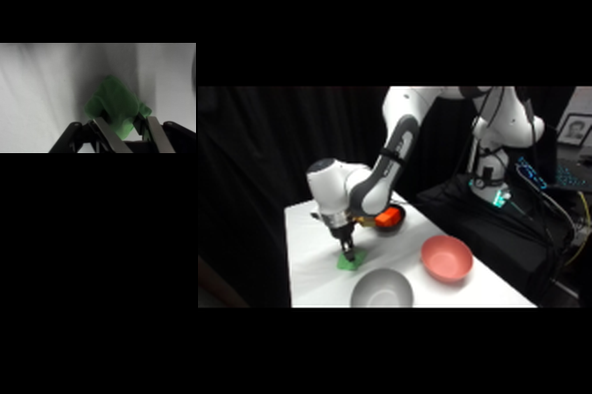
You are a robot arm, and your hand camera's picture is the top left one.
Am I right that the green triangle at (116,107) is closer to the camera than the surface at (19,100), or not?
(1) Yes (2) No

1

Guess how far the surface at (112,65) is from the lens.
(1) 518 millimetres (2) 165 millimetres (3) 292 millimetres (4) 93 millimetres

2

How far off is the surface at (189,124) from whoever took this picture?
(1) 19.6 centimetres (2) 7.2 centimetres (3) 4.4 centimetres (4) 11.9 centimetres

1

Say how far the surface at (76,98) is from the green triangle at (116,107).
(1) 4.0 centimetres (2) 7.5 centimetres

2

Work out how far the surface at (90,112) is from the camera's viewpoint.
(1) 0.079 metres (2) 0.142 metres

2

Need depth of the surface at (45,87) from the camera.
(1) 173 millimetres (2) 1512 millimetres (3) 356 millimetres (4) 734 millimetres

1

